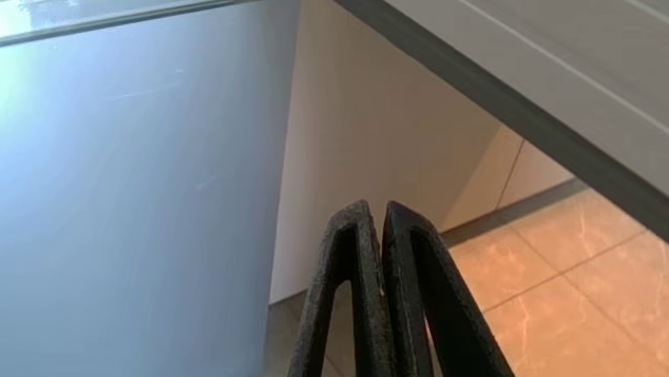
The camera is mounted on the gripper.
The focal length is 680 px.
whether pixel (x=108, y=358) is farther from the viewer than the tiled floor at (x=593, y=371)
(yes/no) no
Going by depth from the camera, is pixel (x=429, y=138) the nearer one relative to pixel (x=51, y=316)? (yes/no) no
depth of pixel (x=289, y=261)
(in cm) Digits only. 116.1
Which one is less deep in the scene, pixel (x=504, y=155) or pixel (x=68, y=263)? pixel (x=68, y=263)
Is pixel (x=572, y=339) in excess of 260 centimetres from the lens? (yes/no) no
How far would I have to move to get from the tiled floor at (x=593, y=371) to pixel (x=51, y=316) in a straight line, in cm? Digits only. 100.5
